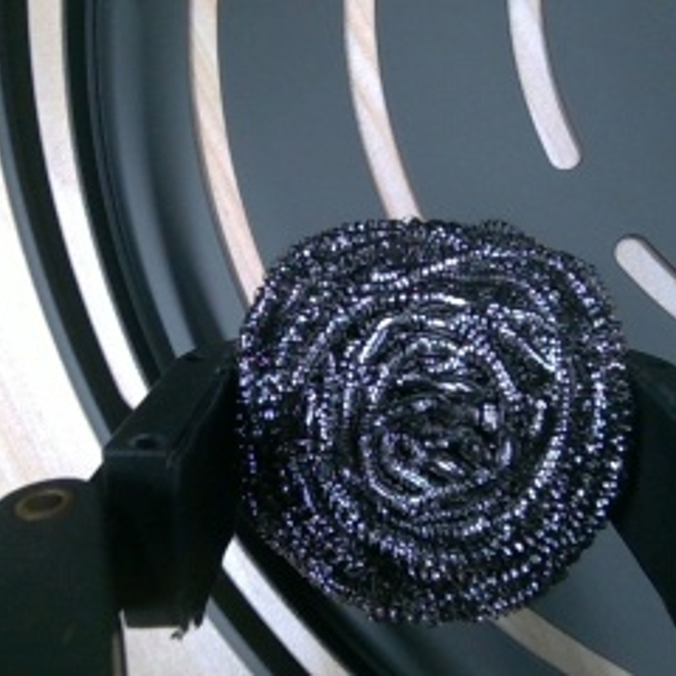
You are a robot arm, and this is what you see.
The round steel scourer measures 1.8 in across.
